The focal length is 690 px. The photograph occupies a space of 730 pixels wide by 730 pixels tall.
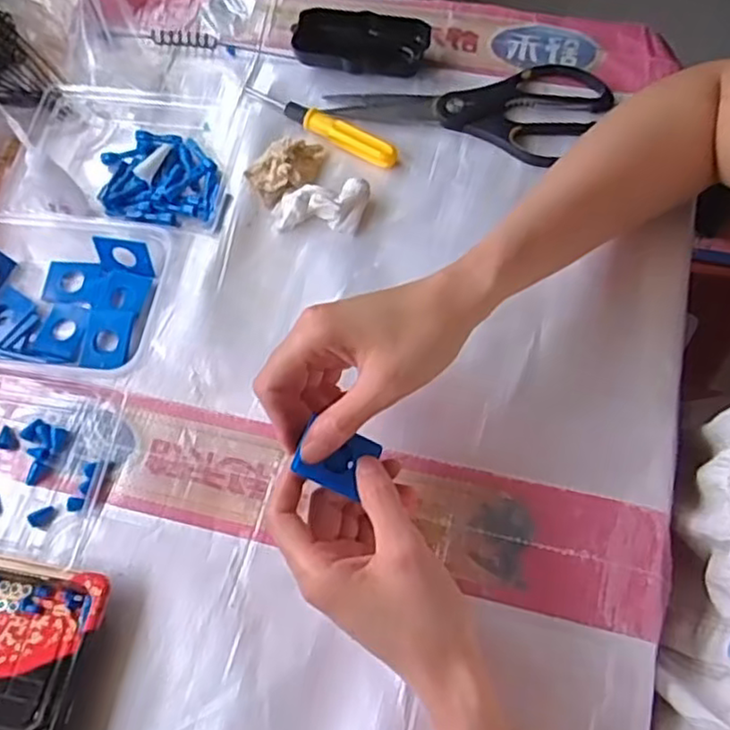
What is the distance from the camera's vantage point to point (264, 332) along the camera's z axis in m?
0.49

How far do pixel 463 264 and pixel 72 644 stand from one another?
323 mm

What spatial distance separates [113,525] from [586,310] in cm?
34.8

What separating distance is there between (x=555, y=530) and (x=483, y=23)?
0.43m

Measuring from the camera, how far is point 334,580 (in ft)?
1.15

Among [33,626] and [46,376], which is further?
[46,376]

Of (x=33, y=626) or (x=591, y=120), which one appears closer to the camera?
(x=33, y=626)

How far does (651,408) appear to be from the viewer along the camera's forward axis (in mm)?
448

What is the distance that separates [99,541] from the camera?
445 millimetres

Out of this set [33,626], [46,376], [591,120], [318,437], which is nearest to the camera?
[318,437]

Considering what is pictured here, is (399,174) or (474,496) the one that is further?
(399,174)

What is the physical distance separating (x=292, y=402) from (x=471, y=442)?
0.13m

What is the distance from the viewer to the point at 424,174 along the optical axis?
533 mm

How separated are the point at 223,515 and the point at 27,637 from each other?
13.3 cm

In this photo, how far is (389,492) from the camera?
1.183ft

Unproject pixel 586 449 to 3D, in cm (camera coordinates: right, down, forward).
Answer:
(14.3, 5.5, 44.4)

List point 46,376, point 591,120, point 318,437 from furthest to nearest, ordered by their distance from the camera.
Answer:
point 591,120, point 46,376, point 318,437

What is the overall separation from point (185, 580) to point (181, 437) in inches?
3.58

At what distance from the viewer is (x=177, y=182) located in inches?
21.11

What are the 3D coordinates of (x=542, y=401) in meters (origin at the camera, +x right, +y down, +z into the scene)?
(0.119, 0.024, 0.462)

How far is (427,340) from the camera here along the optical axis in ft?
1.19

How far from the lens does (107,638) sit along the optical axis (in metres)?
0.42

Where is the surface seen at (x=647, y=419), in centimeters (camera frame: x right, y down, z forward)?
(18.4, 3.5, 44.7)
